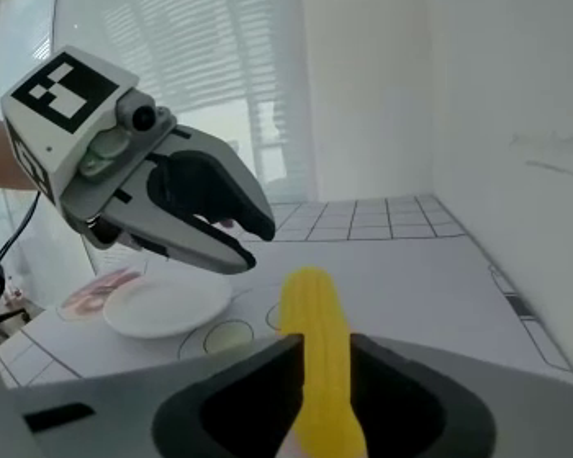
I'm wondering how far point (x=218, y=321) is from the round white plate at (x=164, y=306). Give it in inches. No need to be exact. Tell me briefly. Measured in 3D, the distance from the round white plate at (x=164, y=306) to point (x=218, y=321) is 3 inches.
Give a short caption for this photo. Two grippers above a white table with a plate
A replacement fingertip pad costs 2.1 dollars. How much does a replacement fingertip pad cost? 2.1 dollars
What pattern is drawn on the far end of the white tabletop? a grid of dark lines
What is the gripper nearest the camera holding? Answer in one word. corn
